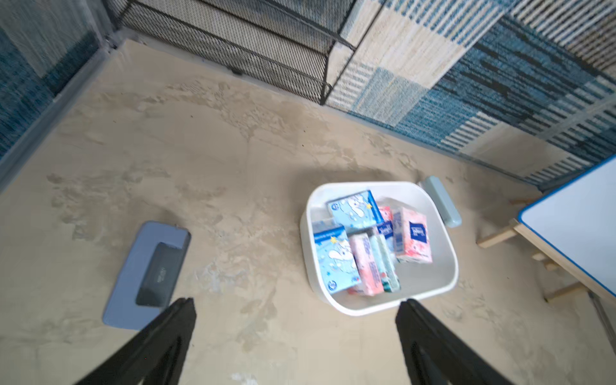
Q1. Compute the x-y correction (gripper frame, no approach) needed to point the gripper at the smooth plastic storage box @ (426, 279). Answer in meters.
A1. 0.202 m to the right / 0.187 m down

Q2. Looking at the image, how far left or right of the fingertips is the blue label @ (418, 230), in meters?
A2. 0.194 m to the right

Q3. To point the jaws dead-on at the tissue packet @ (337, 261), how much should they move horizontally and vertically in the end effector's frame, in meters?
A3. 0.050 m to the right / 0.120 m down

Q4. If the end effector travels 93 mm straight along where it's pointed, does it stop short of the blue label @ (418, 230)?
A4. yes

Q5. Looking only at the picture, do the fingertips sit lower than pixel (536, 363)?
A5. no

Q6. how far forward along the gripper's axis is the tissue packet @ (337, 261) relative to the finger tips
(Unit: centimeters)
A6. about 14.7 cm

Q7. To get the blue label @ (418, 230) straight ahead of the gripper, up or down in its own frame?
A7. down

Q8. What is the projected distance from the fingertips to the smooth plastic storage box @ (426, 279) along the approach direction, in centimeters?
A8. about 17.7 cm

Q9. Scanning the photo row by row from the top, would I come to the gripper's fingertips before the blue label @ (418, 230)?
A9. no

